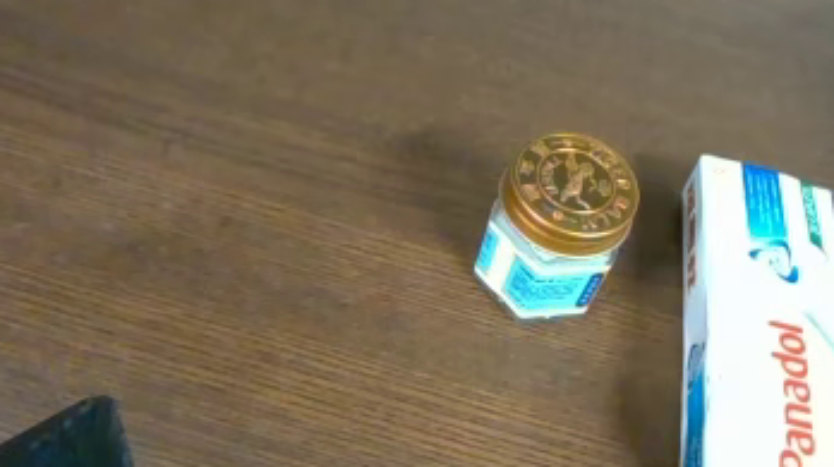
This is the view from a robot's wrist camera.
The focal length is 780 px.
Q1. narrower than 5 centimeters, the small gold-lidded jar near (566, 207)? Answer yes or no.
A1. yes

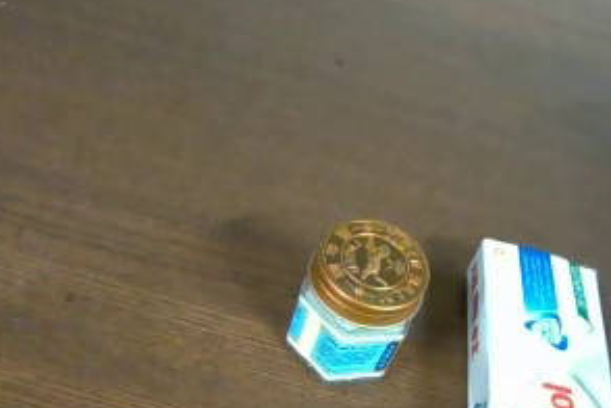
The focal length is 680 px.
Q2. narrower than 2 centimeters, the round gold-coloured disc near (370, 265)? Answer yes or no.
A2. no

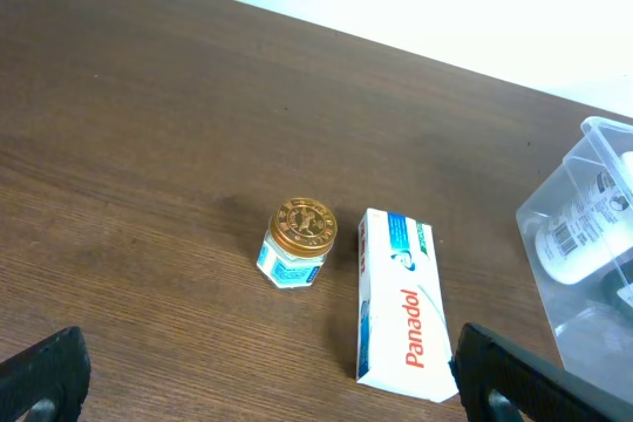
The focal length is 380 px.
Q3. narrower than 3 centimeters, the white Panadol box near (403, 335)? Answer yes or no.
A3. no

